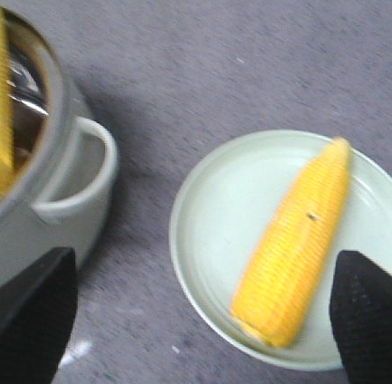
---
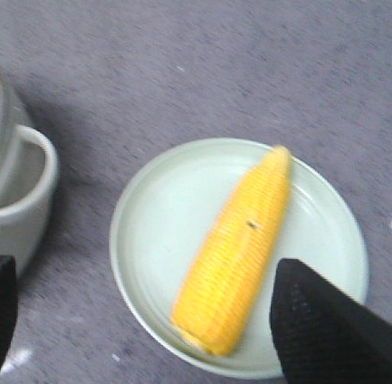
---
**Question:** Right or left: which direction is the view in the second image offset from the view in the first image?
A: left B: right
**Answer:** B

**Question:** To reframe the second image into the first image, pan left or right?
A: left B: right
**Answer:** A

